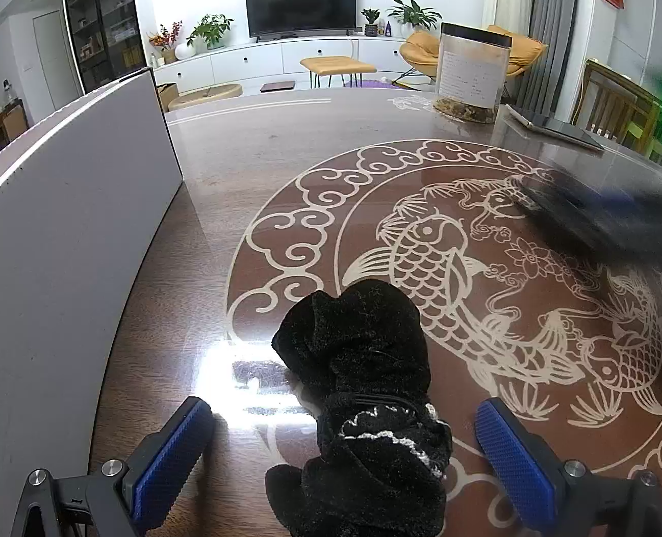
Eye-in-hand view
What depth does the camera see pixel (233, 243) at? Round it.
18 centimetres
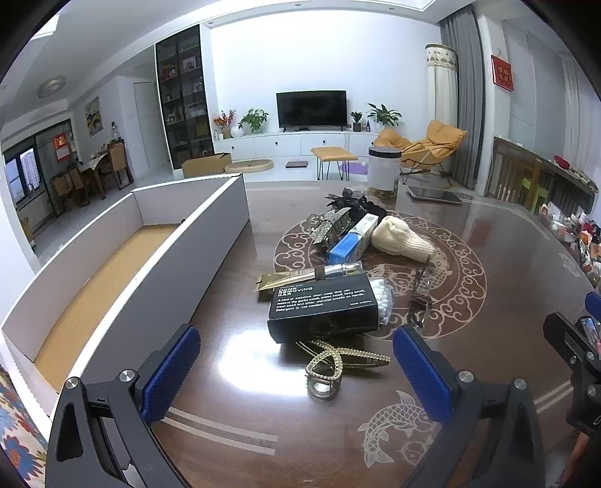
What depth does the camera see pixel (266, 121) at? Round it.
269 centimetres
